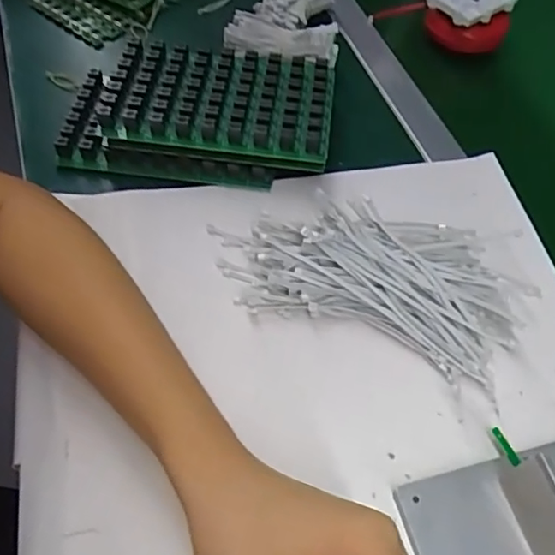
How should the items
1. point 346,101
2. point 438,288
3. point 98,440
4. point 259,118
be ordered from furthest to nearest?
point 346,101, point 259,118, point 438,288, point 98,440

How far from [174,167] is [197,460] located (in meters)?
0.28

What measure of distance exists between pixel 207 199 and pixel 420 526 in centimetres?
28.6

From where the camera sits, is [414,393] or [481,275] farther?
[481,275]

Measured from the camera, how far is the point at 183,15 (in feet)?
2.00

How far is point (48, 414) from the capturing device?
373 mm

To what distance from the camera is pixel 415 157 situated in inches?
19.95

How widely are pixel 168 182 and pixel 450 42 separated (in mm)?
325

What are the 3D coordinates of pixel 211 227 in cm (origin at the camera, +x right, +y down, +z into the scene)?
(-5.2, -4.0, 45.5)

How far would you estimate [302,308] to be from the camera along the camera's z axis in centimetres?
41.0

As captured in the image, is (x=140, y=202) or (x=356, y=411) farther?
(x=140, y=202)

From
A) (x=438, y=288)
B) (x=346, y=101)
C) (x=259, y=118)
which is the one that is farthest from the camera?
(x=346, y=101)

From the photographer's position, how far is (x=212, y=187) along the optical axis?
0.47 m

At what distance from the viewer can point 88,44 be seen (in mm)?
577

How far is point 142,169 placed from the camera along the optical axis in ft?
1.59

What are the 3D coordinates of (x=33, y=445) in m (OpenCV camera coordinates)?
(-0.159, 0.110, 0.373)

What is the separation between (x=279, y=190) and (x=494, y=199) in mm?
179

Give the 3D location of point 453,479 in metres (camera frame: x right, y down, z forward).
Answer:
(0.108, 0.124, 0.352)

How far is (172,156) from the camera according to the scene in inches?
18.66

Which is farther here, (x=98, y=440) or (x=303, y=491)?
(x=98, y=440)

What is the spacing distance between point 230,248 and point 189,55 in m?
0.18

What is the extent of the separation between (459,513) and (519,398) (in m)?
0.10

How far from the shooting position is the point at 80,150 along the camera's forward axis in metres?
0.48
